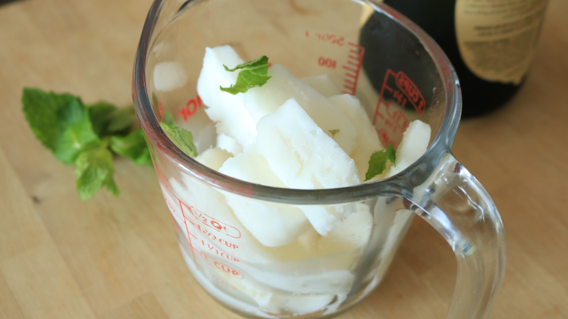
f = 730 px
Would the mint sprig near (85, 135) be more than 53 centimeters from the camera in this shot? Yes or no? no
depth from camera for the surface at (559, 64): The camera is 32.7 centimeters from the surface at (559, 64).
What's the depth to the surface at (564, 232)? It's about 26.9 centimeters away.
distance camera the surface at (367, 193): I'd say 19.4 centimeters.
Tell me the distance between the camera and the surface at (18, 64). Maybe 32.1 centimeters.
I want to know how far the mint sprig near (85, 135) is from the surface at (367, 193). approx 13.1 centimeters
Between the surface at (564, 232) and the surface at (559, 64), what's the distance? It comes to 9.3 centimeters.
